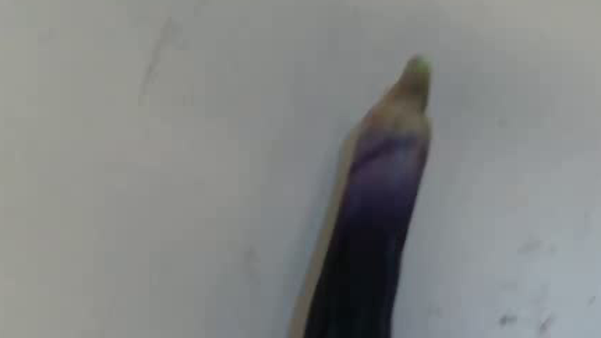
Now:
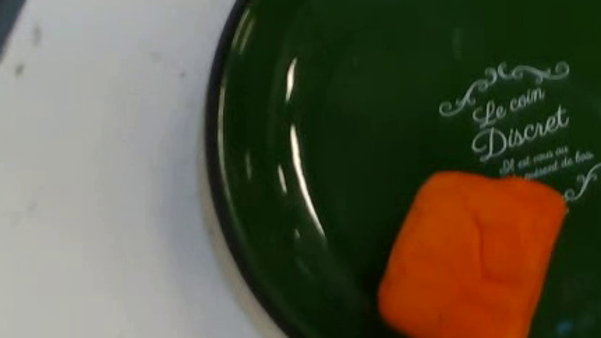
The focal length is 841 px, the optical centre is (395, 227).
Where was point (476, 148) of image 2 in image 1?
out of view
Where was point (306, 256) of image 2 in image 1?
out of view
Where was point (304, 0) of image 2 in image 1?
out of view
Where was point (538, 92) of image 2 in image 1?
out of view
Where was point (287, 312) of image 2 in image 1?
out of view
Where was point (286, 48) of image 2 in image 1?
out of view
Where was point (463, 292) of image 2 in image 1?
out of view
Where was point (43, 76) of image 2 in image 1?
out of view
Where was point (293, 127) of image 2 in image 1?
out of view
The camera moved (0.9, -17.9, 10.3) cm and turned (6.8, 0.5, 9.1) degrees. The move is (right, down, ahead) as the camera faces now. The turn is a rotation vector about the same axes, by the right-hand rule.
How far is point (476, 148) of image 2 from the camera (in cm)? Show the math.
In image 1: out of view, so can't triangulate
Depth ≈ 32.1 cm
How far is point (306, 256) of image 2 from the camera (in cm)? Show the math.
In image 1: out of view, so can't triangulate
Depth ≈ 30.1 cm
